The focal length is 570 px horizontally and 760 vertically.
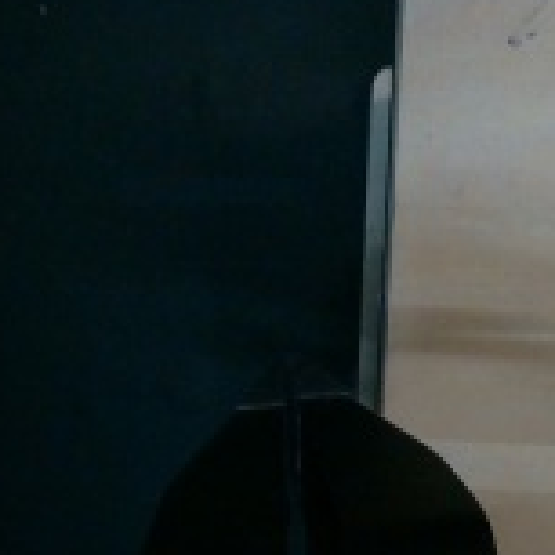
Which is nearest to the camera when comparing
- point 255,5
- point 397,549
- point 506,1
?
point 397,549

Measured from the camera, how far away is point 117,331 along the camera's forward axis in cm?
26.4

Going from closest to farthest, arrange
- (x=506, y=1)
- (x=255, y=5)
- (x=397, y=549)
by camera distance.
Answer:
(x=397, y=549) < (x=506, y=1) < (x=255, y=5)

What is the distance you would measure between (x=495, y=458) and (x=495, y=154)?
0.054m

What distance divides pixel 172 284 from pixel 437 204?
155 mm

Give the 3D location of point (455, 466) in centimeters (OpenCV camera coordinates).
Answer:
(4.2, 3.4, 13.4)

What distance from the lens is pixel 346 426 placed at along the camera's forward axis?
0.104 metres

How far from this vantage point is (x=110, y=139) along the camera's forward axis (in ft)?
0.850

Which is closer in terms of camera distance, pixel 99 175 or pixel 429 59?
pixel 429 59

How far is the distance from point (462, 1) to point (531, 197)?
0.122 feet

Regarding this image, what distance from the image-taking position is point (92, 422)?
0.880 ft

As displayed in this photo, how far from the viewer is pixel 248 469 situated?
0.092 metres

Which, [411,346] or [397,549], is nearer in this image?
[397,549]

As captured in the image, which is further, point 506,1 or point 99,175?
point 99,175

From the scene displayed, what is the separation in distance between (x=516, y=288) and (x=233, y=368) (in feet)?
0.498

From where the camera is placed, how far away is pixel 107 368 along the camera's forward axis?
0.872 ft

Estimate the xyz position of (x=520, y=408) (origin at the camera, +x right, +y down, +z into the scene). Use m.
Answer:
(0.057, 0.023, 0.133)

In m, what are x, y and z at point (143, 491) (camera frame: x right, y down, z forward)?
(-0.064, 0.077, 0.269)

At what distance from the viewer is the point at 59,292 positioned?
26.6 centimetres

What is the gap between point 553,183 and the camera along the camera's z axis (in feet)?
0.425

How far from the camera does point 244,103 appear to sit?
0.836 ft

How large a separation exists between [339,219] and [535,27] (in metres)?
0.129

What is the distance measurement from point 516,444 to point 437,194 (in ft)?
0.158
